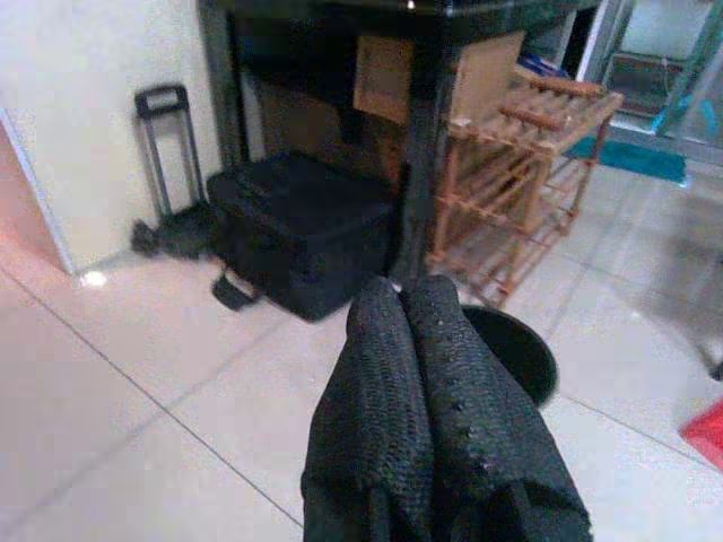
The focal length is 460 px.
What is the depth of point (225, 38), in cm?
116.6
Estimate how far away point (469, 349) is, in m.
0.070
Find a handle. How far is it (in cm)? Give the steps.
Pixel: (159, 101)
Endpoints: (135, 106), (186, 95)
Size in the image = sqrt((186 - 135)^2 + (106 - 95)^2) = 52 px
Actual size: about 13.7 cm
Depth = focal length * actual size / size in the image = 460 * 13.7 / 52 = 121.2 cm
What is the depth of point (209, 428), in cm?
83.9
